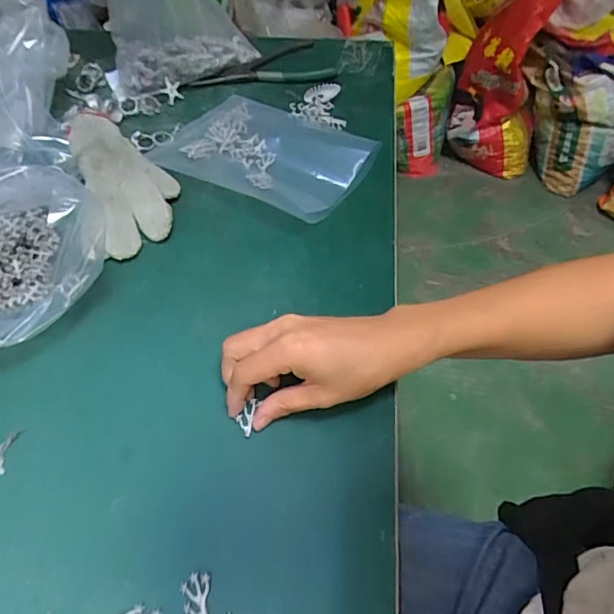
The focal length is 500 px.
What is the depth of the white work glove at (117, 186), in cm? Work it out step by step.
Opposite edges: (82, 112), (133, 257)
Physical span ≈ 14.8 cm
Span in pixels = √((133 - 82)² + (257 - 112)²) = 154 px
Distance = focal length × physical span / span in pixels = 500 × 14.8 / 154 = 48.1 cm
